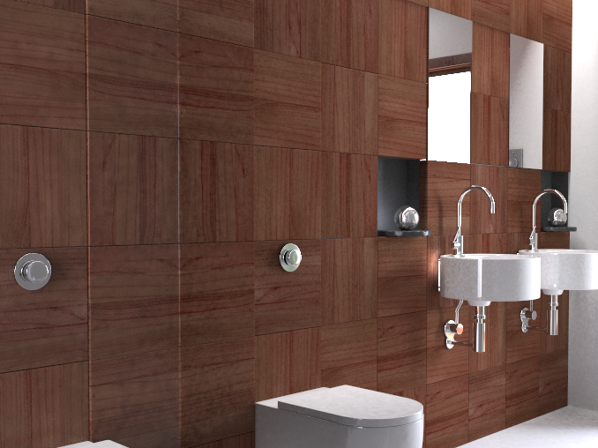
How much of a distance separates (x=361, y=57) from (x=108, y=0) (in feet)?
2.66

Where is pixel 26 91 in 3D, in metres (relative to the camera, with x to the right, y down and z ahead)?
(-0.70, -0.34, 2.09)

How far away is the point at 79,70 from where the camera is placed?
219 cm

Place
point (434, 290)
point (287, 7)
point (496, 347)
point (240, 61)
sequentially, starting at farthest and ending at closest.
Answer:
point (240, 61), point (287, 7), point (434, 290), point (496, 347)

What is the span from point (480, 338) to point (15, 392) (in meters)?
1.22

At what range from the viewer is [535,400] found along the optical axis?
5.00 feet

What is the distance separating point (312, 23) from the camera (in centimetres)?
198

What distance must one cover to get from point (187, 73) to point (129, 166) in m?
0.33

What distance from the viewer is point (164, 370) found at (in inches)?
93.6

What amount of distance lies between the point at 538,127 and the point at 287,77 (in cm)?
76

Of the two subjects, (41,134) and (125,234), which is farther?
(125,234)

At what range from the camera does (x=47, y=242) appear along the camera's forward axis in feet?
7.00

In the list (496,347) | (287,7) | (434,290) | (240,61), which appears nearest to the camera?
(496,347)

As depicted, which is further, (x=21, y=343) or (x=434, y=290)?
(x=21, y=343)

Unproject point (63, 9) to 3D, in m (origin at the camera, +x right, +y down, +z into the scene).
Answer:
(-0.63, -0.57, 2.16)

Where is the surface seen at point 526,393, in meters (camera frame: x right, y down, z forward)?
(0.46, 0.34, 1.54)

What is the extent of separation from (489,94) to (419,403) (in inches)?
27.4

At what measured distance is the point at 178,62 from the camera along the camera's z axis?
2402 millimetres

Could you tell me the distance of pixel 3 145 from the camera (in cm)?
205

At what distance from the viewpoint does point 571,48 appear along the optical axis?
57.6 inches

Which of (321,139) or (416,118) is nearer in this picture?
(416,118)

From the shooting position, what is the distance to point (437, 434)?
170 cm

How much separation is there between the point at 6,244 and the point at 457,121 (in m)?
1.19
